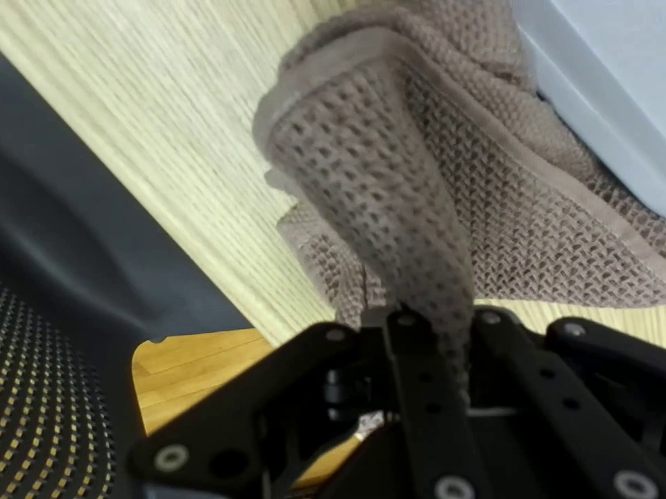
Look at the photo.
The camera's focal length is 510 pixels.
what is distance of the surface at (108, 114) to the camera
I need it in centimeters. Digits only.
19.3
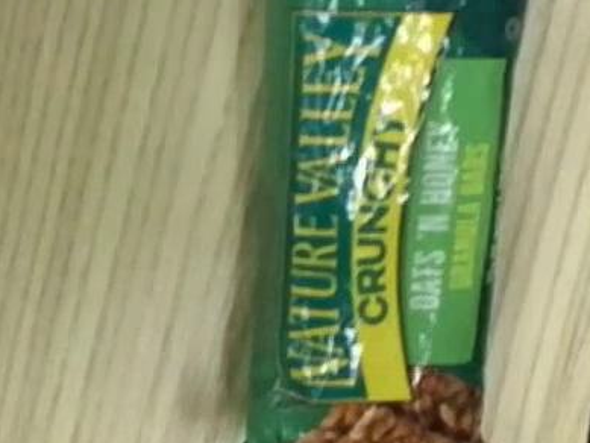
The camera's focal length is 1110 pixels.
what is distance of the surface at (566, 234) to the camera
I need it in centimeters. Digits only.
22.6
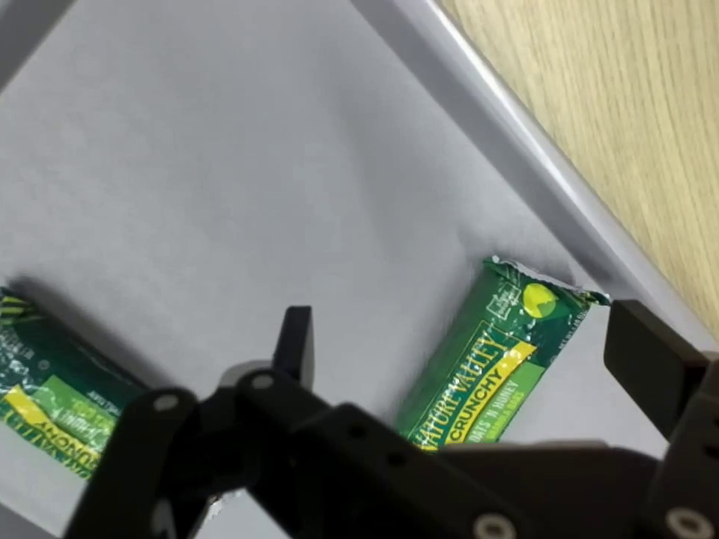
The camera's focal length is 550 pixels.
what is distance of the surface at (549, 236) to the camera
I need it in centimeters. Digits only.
22.8
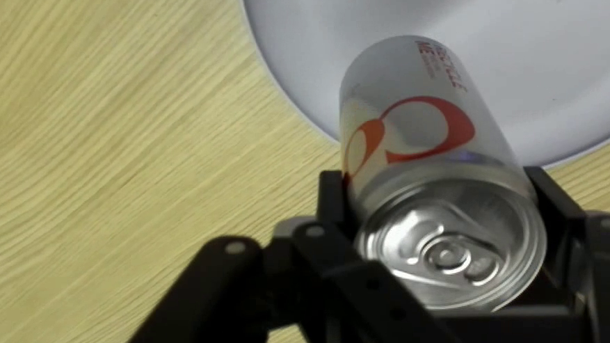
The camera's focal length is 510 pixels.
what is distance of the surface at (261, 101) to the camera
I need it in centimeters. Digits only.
33.7
